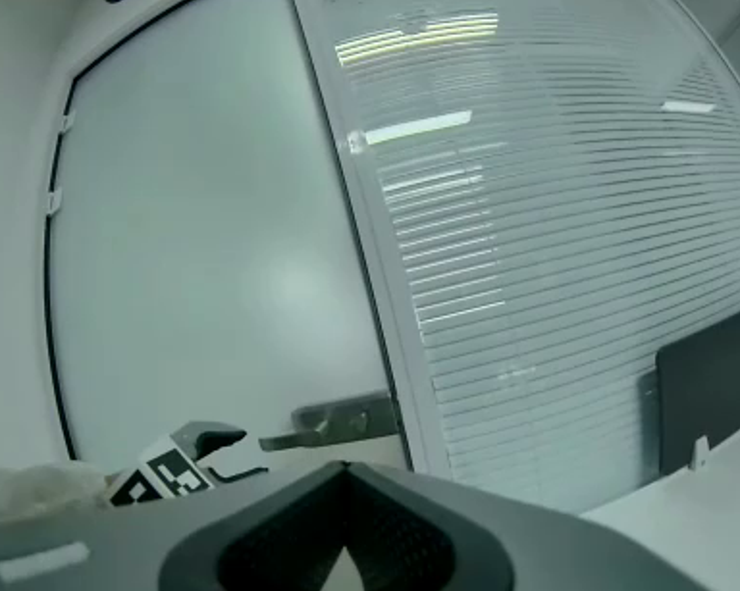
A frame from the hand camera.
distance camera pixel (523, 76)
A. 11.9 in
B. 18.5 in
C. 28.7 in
B

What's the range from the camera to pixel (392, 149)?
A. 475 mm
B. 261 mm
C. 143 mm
A

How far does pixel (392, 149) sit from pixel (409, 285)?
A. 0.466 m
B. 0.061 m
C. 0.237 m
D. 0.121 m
C

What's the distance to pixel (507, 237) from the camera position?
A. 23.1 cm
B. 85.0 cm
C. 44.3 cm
C

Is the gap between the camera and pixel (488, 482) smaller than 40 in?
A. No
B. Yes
B

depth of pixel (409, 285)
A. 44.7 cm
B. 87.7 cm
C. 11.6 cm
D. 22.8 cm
A

